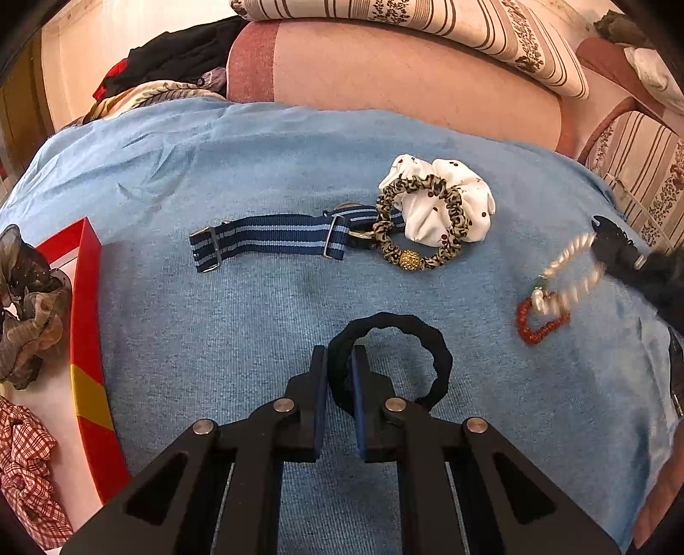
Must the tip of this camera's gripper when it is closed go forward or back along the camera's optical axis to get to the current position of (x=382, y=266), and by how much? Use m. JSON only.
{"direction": "forward", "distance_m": 0.032}

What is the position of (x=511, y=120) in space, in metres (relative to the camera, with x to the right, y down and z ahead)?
(0.349, -0.337, 0.370)

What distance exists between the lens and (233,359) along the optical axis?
0.115 metres

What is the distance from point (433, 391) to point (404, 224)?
0.346 feet

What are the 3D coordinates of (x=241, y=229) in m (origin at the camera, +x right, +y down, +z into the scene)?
(-0.055, -0.032, 0.138)

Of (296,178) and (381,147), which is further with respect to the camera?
(381,147)

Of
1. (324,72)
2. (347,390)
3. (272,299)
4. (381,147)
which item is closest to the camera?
(347,390)

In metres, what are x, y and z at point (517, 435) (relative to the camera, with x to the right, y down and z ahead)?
(0.098, 0.082, 0.103)

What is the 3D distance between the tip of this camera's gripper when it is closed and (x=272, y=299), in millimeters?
45

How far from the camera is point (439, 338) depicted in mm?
113

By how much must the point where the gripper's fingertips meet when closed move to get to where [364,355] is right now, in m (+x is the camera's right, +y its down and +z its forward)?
(0.011, -0.006, -0.024)

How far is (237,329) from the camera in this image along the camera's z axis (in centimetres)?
12.4

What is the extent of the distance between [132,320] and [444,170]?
0.231m

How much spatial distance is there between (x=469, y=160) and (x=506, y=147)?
0.194 m

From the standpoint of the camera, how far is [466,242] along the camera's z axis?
0.176 m

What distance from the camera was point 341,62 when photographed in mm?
319

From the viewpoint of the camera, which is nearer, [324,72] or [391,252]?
[391,252]

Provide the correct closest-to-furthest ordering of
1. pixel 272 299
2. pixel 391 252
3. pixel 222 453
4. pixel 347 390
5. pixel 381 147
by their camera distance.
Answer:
pixel 222 453, pixel 347 390, pixel 272 299, pixel 391 252, pixel 381 147

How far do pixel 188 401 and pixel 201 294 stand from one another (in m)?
0.059

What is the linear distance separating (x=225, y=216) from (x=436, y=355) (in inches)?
6.21

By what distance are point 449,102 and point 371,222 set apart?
1.306 ft

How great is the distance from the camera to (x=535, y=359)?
131 mm

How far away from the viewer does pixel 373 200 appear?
0.194 m

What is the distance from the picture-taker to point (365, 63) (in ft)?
1.053

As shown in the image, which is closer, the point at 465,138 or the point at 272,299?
the point at 272,299

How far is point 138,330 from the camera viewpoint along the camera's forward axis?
113 mm

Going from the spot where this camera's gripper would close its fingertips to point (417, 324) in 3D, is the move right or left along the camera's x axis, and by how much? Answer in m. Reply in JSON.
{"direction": "right", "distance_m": 0.035}
